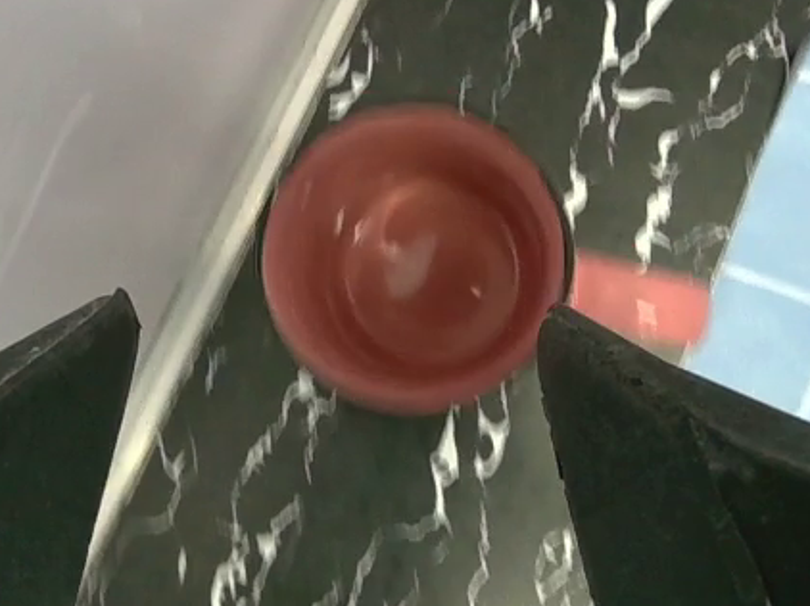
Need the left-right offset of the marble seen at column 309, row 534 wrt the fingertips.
Left: 11 millimeters
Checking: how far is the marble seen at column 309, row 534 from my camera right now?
315 millimeters
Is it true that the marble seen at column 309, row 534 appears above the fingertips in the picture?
No
